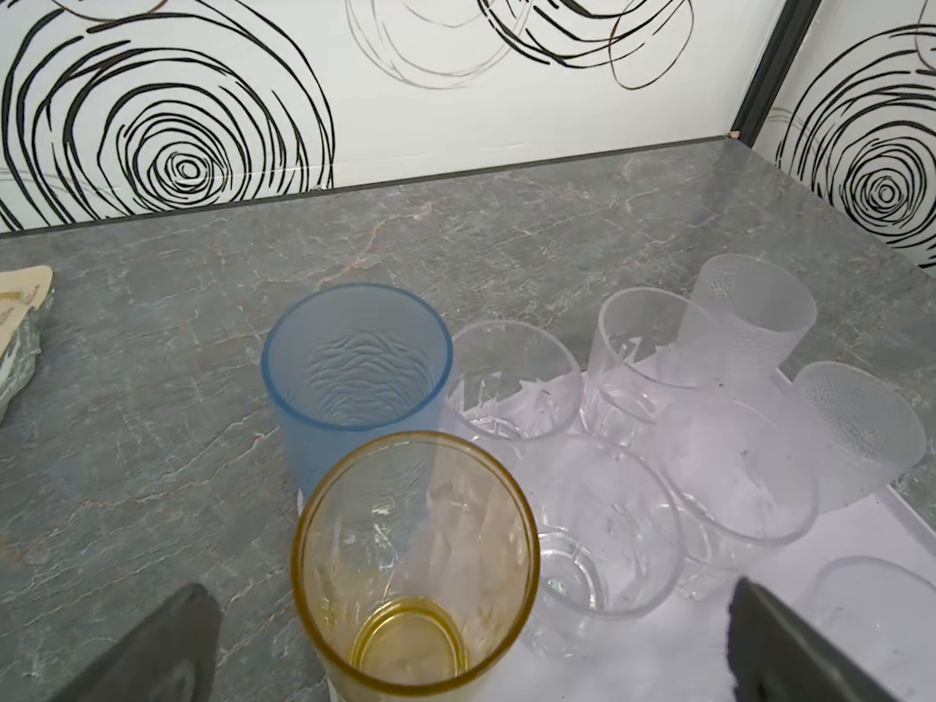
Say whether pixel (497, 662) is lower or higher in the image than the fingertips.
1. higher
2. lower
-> 2
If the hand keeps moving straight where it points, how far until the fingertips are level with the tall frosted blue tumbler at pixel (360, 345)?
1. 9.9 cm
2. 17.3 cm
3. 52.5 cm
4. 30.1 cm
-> 2
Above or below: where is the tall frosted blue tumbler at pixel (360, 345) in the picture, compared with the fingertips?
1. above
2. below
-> 1
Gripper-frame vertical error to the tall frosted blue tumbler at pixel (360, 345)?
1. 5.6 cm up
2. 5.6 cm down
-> 2
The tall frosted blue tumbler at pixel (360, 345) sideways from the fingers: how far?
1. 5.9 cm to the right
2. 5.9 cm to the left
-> 2
